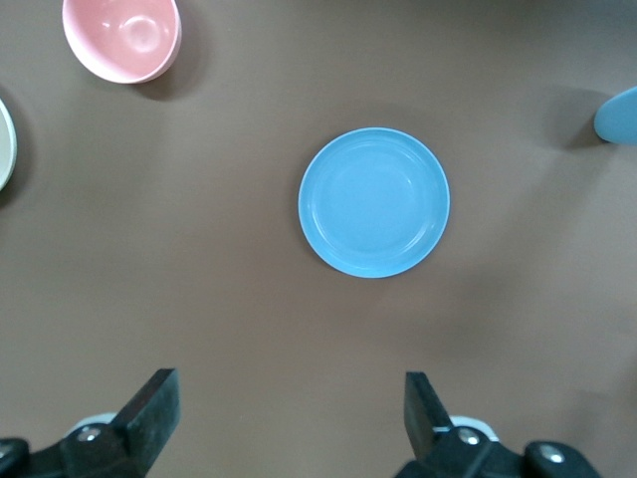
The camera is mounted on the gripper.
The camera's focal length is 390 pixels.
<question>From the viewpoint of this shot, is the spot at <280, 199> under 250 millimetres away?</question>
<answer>no</answer>
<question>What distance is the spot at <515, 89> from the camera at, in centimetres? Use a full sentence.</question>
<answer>Relative to the camera, the spot at <515, 89> sits at a depth of 50.0 centimetres.</answer>
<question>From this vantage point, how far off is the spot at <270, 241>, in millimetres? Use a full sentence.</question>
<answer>The distance between the lens and the spot at <270, 241> is 545 millimetres.</answer>
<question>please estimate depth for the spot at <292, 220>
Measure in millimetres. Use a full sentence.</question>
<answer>Along the camera's viewing axis, the spot at <292, 220> is 539 millimetres out.</answer>
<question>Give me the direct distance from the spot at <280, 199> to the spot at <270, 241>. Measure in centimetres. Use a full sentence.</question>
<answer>The actual distance between the spot at <280, 199> and the spot at <270, 241> is close to 6.1 centimetres.</answer>
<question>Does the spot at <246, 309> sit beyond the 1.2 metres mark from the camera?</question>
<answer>no</answer>
